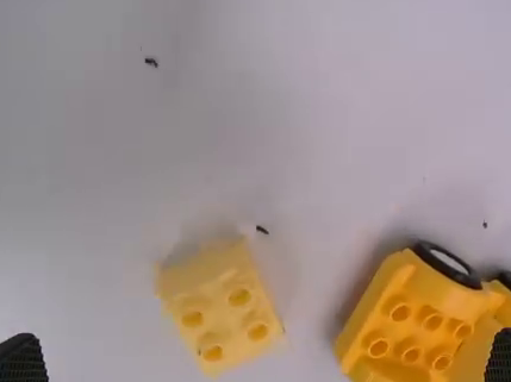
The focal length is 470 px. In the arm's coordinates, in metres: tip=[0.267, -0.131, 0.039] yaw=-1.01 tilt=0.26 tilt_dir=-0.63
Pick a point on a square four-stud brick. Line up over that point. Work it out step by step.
Square four-stud brick: at (223, 307)
Where the gripper would land: (217, 217)
Error right in the picture ≈ -0.002 m
Error up in the picture ≈ -0.021 m
Picture right, in the arm's axes = (cos(yaw), sin(yaw)) = (cos(-1.01), sin(-1.01)) = (0.532, -0.847)
Picture up, in the arm's axes = (-sin(yaw), cos(yaw)) = (0.847, 0.532)
Move = error right · picture right + error up · picture up = -0.002 · (0.532, -0.847) + (-0.021) · (0.847, 0.532) = (-0.019, -0.009) m
New position = tip + move = (0.267, -0.131) + (-0.019, -0.009) = (0.248, -0.140) m
Length of the move = √((-0.019)² + (-0.009)²) = 0.021 m
Lined up already (within 0.02 m)? 0.021 ≥ 0.02, so no
